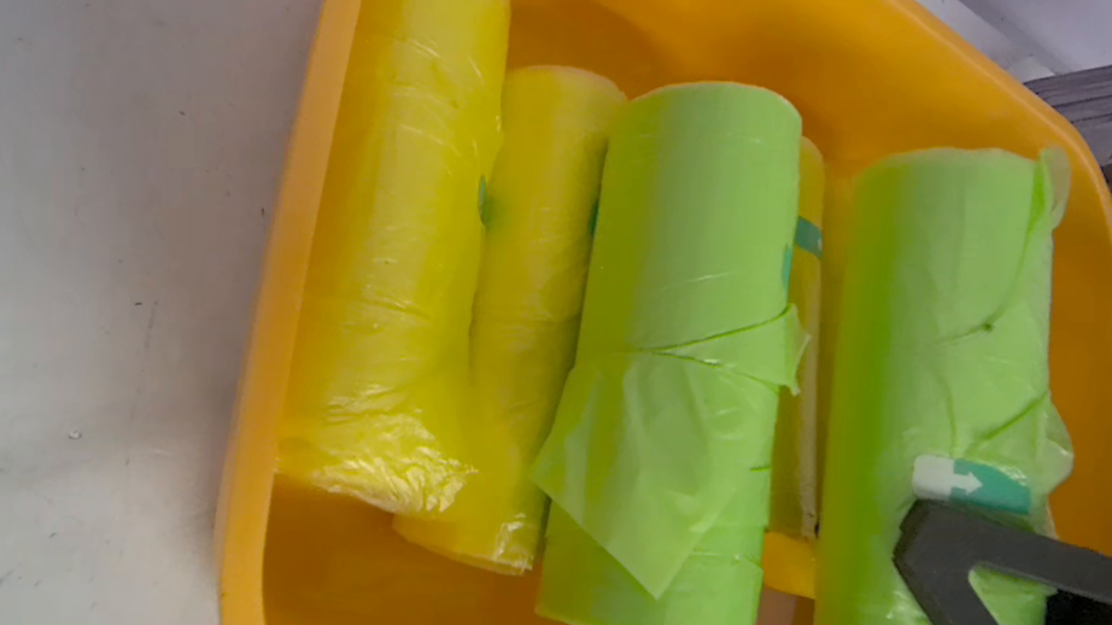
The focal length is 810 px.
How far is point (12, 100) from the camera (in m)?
0.202
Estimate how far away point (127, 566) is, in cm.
20.4
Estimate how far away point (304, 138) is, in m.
0.165
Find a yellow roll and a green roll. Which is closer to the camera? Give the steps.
Yellow roll: at (561, 106), depth: about 22.7 cm
Green roll: at (657, 454), depth: about 17.8 cm
Depths: 17.8 < 22.7
Closer: green roll
